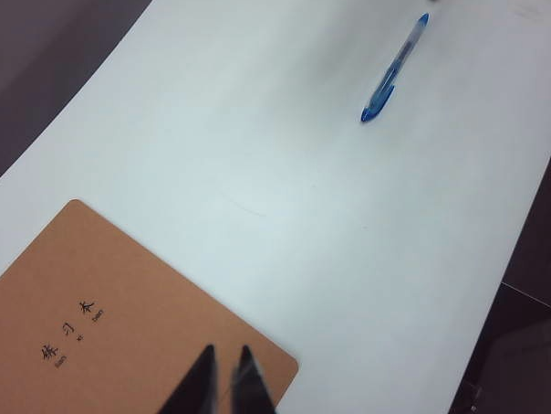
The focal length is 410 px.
Quick one: fingertip distance to the blue pen (mm)? Approximately 362 millimeters.
How far must the jaws travel forward to reach the level of the tan notebook (mm)? 182 millimeters in the pointing direction.
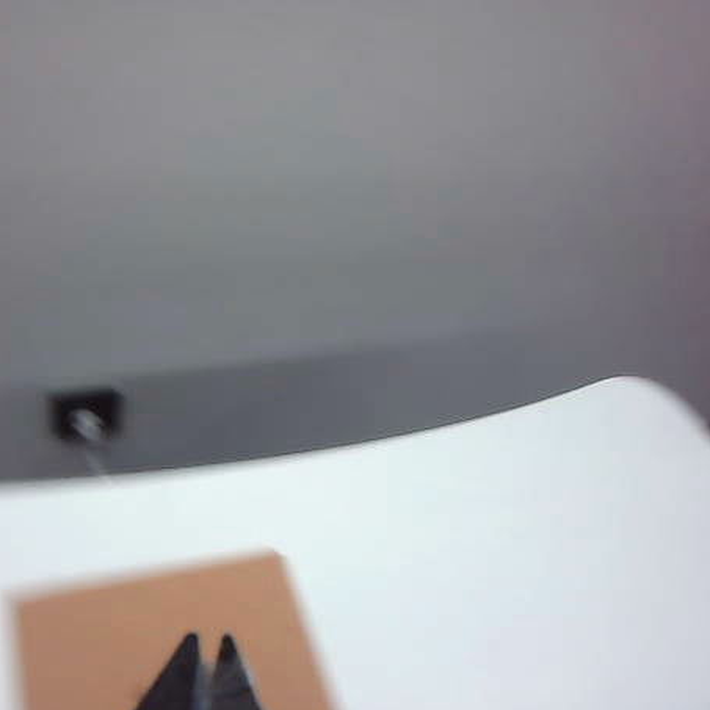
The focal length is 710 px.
Quick one: fingertip distance to the tan notebook (mm)? Approximately 375 millimeters.
